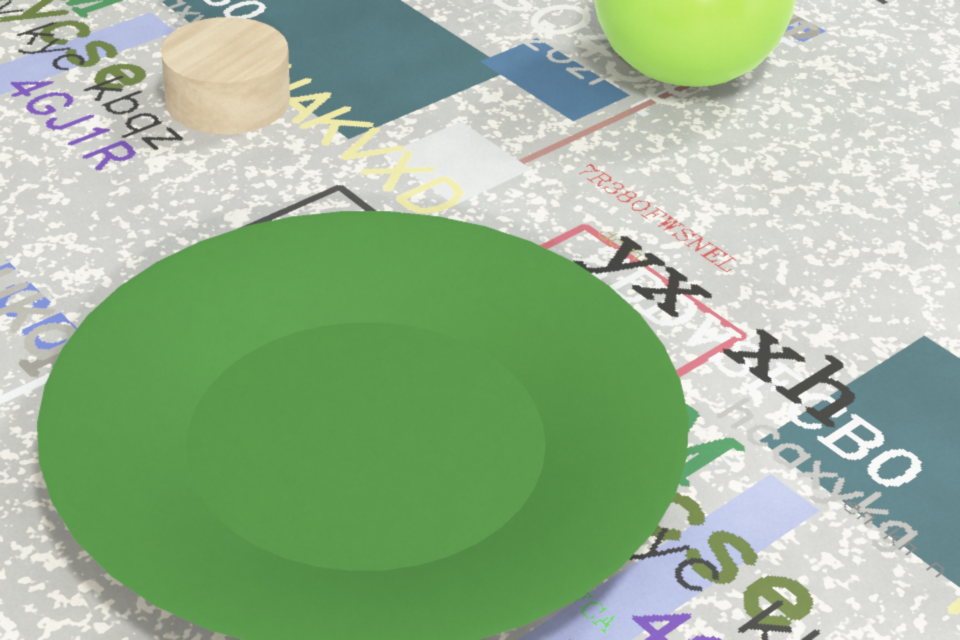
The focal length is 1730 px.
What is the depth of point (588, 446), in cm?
45.7
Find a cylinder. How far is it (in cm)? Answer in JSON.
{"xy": [226, 75], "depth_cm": 57.1}
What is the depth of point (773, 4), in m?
0.58
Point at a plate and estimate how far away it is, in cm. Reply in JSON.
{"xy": [362, 430], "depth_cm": 46.7}
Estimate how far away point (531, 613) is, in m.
0.40
